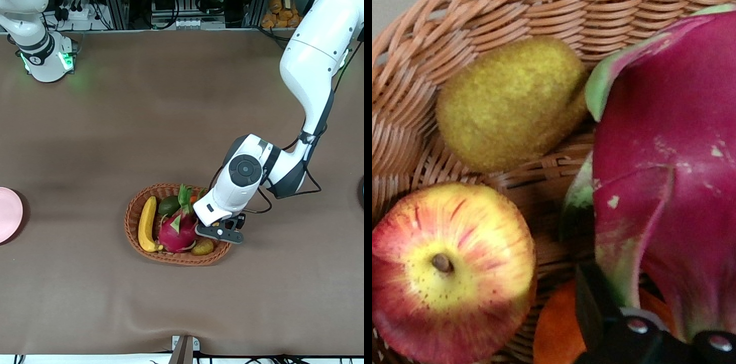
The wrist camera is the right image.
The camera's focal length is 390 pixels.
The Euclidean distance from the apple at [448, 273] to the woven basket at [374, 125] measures 6.4 centimeters.
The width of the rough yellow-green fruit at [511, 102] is 6.4 centimeters.
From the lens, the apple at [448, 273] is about 14.6 centimeters away.
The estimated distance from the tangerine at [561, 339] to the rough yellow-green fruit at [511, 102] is 9.9 centimeters.
